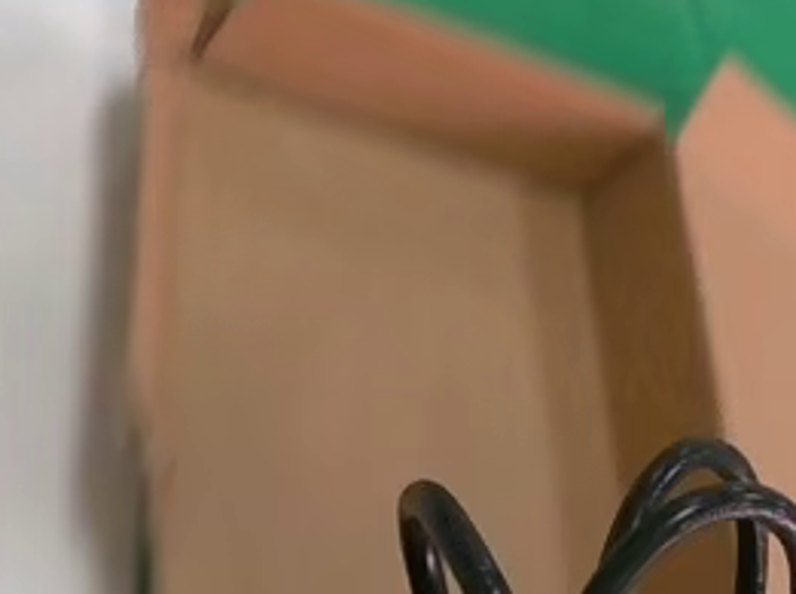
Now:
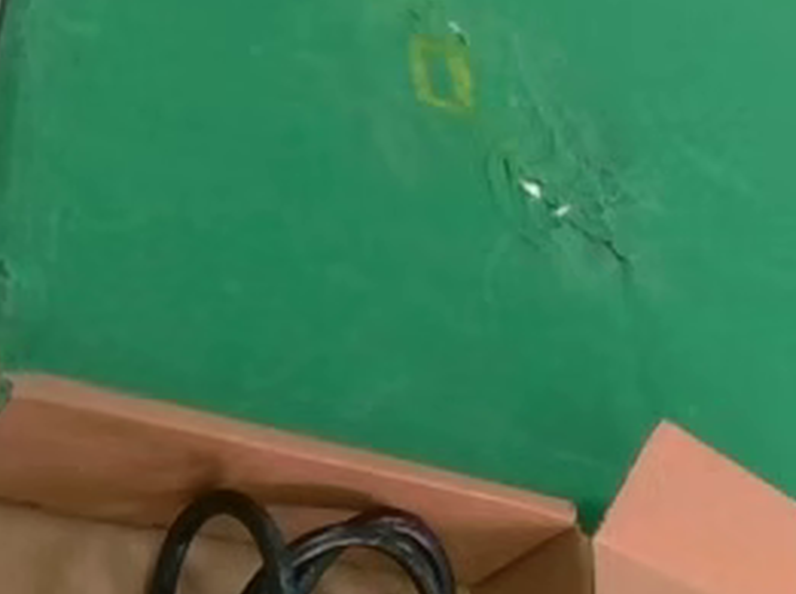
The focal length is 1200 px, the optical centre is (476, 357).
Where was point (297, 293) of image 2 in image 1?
out of view
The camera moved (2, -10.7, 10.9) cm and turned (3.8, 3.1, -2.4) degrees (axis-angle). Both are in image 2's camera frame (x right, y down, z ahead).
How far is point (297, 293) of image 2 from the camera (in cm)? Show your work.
Same point in image 1: out of view, so can't triangulate
Depth by eye ≈ 40.5 cm
